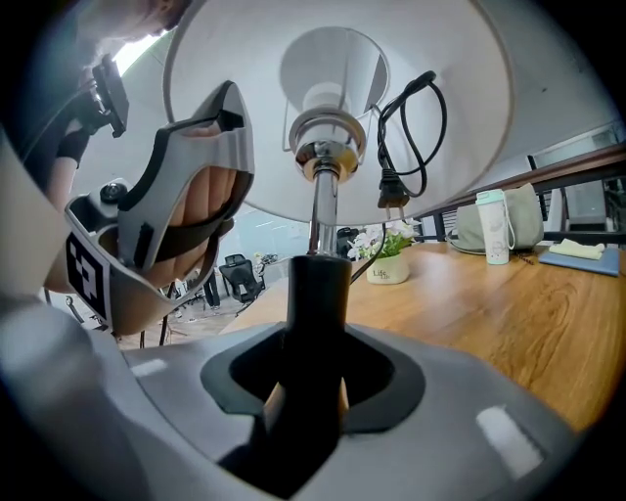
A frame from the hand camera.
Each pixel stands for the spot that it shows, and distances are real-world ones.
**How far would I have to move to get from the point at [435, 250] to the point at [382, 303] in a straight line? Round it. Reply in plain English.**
I'd say 53 cm.

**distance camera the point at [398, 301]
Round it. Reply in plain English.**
It's roughly 28 cm from the lens.

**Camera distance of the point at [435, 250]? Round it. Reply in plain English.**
Estimated at 59 cm.

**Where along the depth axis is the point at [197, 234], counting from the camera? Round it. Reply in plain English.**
The depth is 7 cm.

